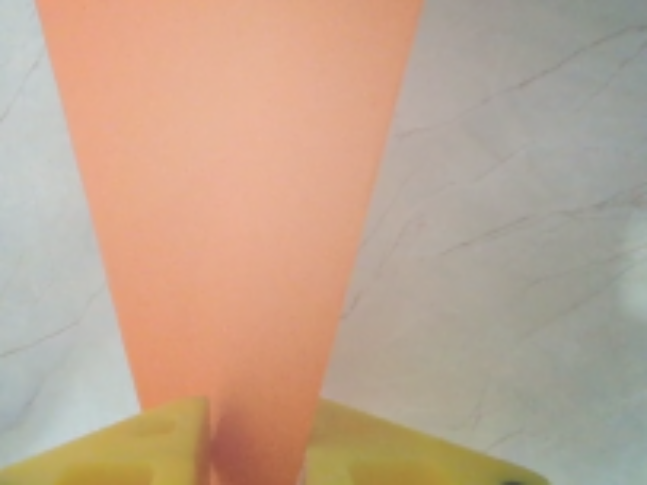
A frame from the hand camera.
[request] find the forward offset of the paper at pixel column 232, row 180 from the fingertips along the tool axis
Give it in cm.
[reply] 2.1
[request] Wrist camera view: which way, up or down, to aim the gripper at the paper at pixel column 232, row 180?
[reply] up
